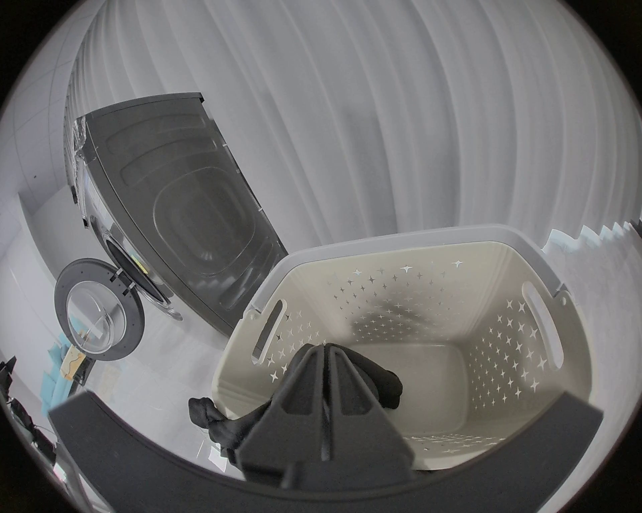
Prompt: Check the photo: how much farther is the spot at 290,248 than the spot at 276,313? Answer in m. Number only.
Response: 0.416

Prompt: nearer the camera? the spot at 285,288 or the spot at 372,215
Response: spot at 285,288

Prompt: Roughly how far is the spot at 321,111 from the spot at 372,215 in the actual scene? Answer in m. Number only.
Response: 0.364

Prompt: Find the depth of the spot at 321,111. Answer in m. Number only.
Response: 0.397

Prompt: How far away from the viewer does the spot at 345,330 sit? Answer in m. Number only.
Response: 0.428

Prompt: How far back from the lens is the spot at 383,131? Answer in m. Number only.
Response: 0.349

Prompt: How far is the spot at 383,131 away from the spot at 285,288? Answer in m. Number only.
Response: 0.419

